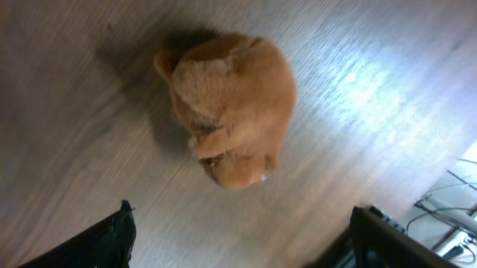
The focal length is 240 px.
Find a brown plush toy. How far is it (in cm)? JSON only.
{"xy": [229, 77], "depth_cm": 13.4}
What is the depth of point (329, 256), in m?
0.333
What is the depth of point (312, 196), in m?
0.285
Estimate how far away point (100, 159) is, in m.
0.215
